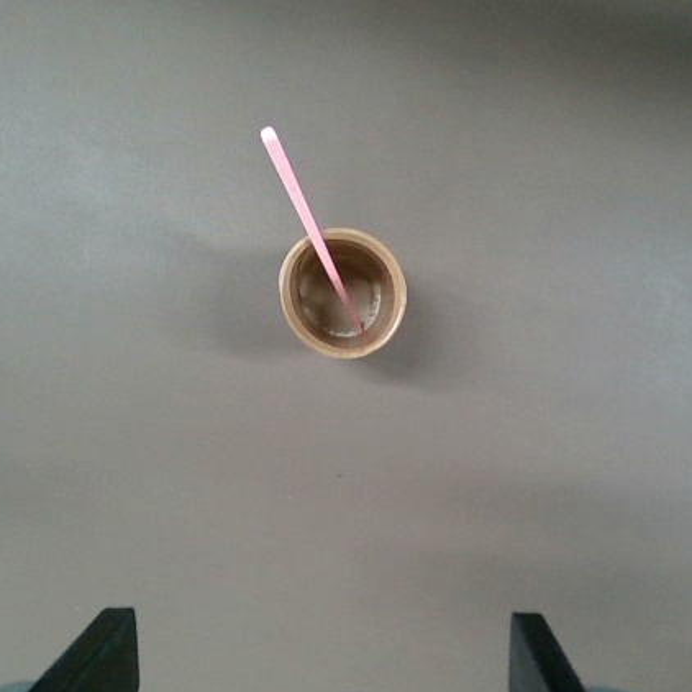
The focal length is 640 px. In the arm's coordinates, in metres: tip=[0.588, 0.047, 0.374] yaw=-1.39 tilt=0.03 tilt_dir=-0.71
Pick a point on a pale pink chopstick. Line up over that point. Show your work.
Pale pink chopstick: at (271, 140)
Where the gripper would land: (342, 424)
Gap right in the picture ≈ -0.030 m
Gap up in the picture ≈ 0.169 m
Picture right, in the arm's axes = (cos(yaw), sin(yaw)) = (cos(-1.39), sin(-1.39)) = (0.180, -0.984)
Picture up, in the arm's axes = (-sin(yaw), cos(yaw)) = (0.984, 0.180)
Move = gap right × picture right + gap up × picture up = -0.030 × (0.180, -0.984) + 0.169 × (0.984, 0.180) = (0.161, 0.060) m
Goal = tip + move = (0.588, 0.047) + (0.161, 0.060) = (0.749, 0.107) m
Distance to move = √(0.161² + 0.060²) = 0.172 m
Lined up before moving (within 0.02 m)? 0.172 ≥ 0.02, so no
